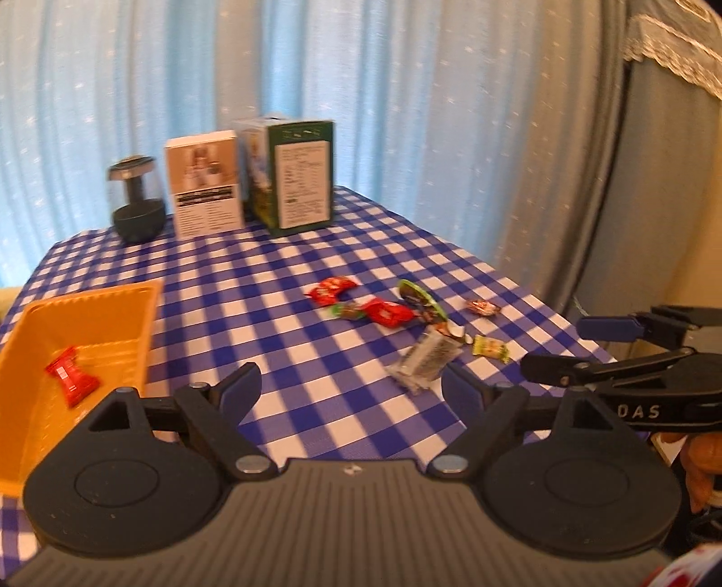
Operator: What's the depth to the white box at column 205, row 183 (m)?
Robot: Looks like 0.553 metres.
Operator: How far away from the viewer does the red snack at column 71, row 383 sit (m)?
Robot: I'd estimate 0.251 metres.
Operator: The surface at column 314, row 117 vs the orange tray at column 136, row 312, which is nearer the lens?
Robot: The orange tray at column 136, row 312 is in front.
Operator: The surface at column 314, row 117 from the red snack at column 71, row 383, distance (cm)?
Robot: About 76.8 centimetres.
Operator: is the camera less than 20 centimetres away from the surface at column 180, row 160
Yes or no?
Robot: No
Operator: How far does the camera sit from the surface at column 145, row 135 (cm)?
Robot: Depth: 69.7 centimetres.
